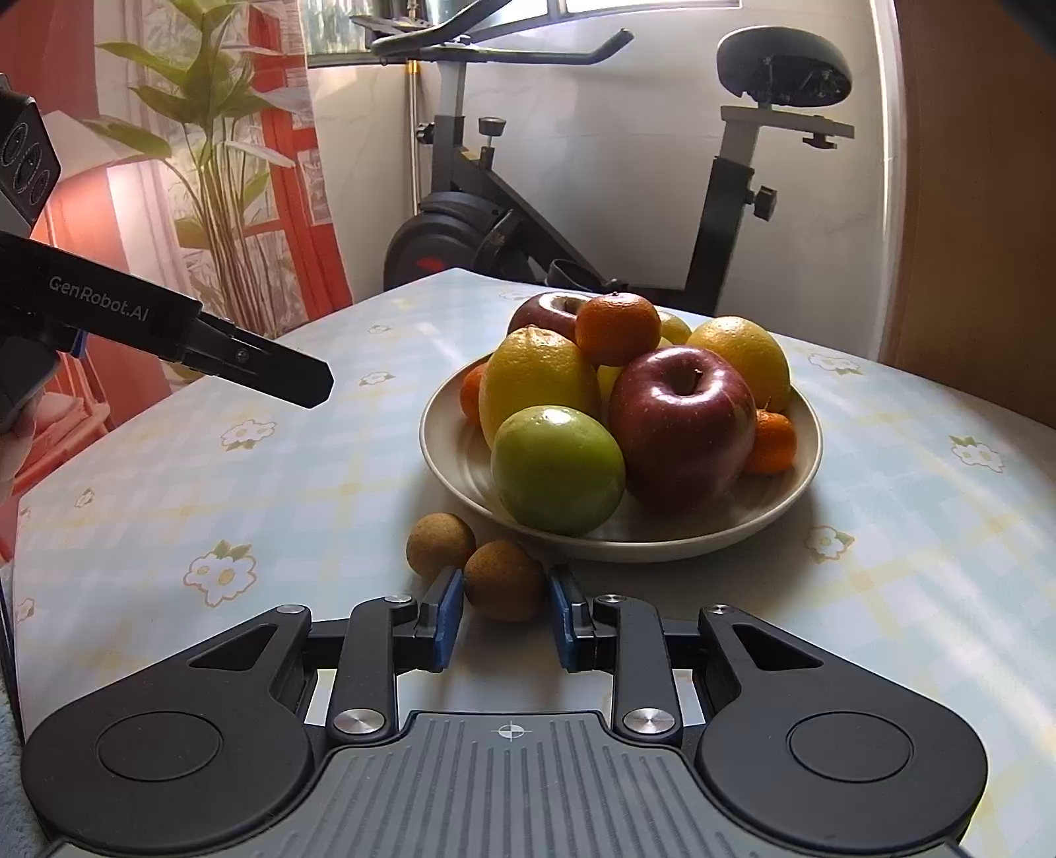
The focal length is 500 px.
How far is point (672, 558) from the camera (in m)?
0.16
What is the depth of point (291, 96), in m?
0.62
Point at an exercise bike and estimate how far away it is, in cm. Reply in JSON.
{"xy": [474, 224], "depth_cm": 90.8}
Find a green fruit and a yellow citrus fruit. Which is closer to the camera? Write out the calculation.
Green fruit: at (555, 460), depth: about 15.9 cm
Yellow citrus fruit: at (536, 367), depth: about 19.7 cm
Depths: 15.9 < 19.7
Answer: green fruit
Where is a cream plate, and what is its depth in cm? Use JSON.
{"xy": [456, 454], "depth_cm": 24.1}
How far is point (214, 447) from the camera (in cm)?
30.1
